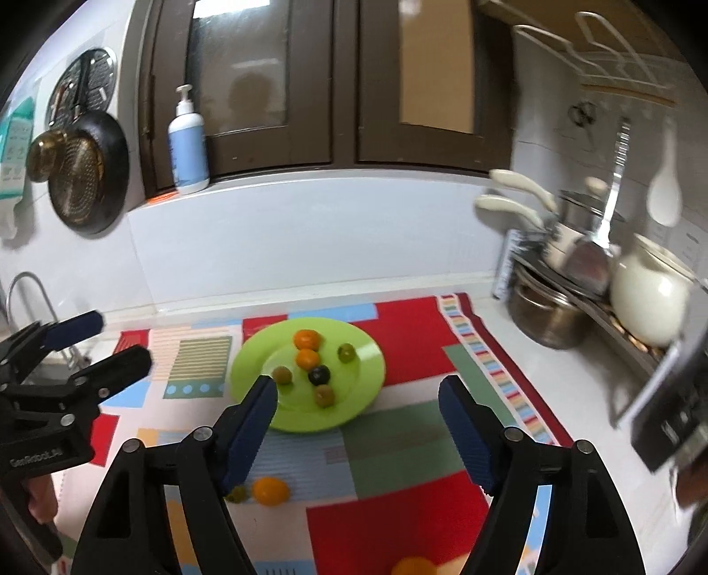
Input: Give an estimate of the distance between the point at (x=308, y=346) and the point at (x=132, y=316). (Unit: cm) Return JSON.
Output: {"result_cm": 38.4}
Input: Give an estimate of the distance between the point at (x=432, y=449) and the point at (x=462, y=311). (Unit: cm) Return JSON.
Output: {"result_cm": 29.6}
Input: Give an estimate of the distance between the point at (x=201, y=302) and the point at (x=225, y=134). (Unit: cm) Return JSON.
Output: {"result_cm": 30.4}
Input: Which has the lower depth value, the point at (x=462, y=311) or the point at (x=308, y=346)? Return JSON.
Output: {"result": "point at (x=308, y=346)"}
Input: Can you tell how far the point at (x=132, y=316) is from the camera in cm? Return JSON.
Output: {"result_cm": 41.0}
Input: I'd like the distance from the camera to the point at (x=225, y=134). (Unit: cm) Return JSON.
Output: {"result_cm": 35.6}
